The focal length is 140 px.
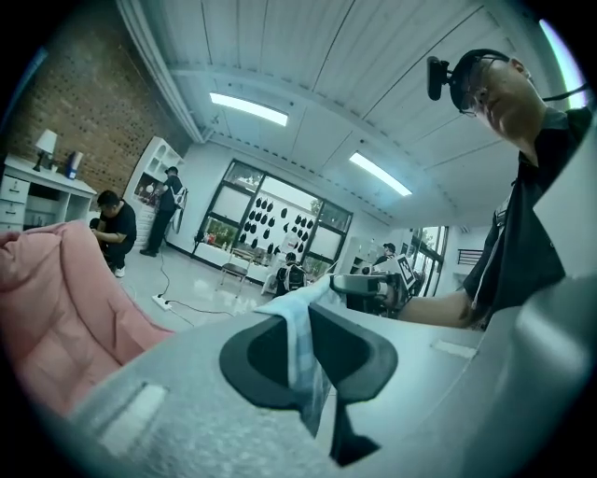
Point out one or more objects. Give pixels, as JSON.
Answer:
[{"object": "cloth", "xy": [305, 351]}]

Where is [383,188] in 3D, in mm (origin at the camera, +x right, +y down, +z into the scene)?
(1740, -982, 2647)

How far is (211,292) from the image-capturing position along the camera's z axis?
176.1cm

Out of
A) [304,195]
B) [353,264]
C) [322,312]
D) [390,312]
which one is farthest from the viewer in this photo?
[304,195]

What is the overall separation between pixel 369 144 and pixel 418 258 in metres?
3.909

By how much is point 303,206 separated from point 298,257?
1273 millimetres

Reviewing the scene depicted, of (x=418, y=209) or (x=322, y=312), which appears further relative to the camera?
(x=418, y=209)

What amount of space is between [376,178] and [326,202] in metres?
1.409

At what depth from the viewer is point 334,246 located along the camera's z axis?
3623mm

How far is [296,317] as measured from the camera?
3.36 inches

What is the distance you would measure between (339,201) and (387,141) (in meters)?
2.073

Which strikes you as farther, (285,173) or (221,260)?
(285,173)

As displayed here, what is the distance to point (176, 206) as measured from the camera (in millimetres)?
2018

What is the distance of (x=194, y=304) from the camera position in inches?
51.51

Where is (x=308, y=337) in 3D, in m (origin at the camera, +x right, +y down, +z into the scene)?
(0.005, 0.077, 0.091)

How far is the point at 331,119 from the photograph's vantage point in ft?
5.345

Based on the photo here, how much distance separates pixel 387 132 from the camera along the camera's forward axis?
147.3cm

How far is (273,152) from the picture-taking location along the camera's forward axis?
115.79 inches
